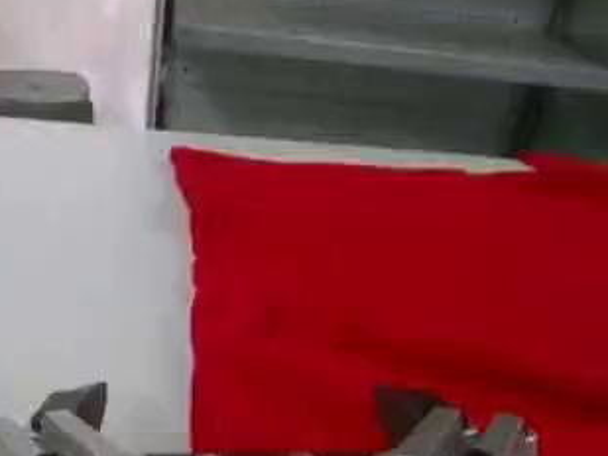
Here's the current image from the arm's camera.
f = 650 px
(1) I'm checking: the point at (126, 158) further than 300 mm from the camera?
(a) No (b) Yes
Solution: b
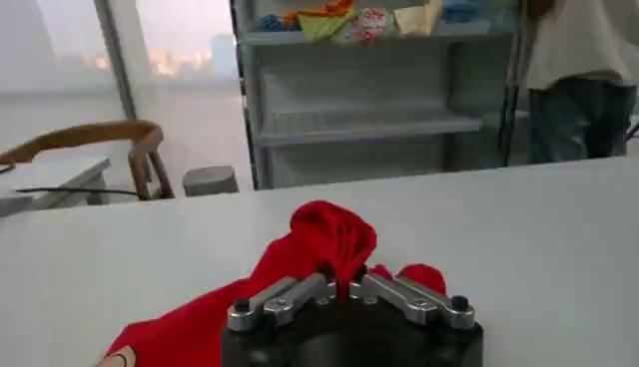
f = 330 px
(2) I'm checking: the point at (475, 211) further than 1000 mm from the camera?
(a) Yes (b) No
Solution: b
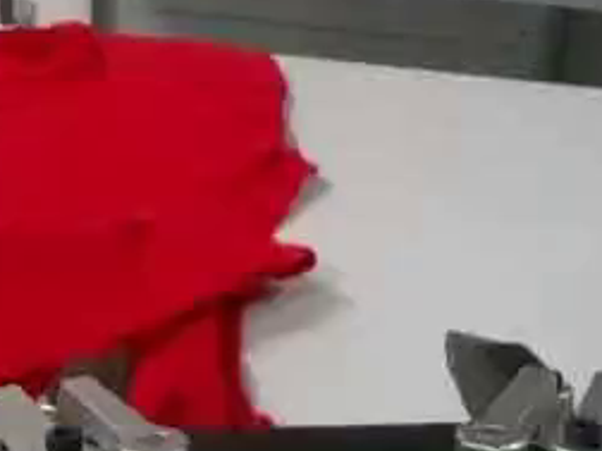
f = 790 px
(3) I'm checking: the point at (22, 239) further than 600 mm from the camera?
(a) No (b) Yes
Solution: a
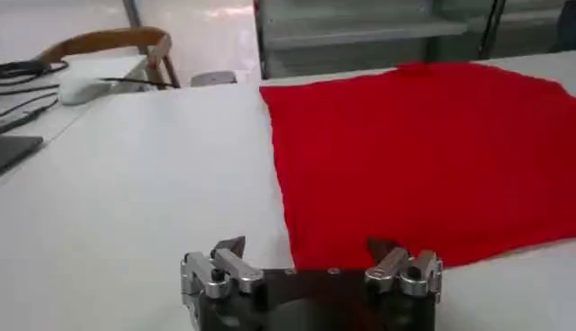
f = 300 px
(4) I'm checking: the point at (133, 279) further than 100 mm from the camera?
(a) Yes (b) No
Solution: a
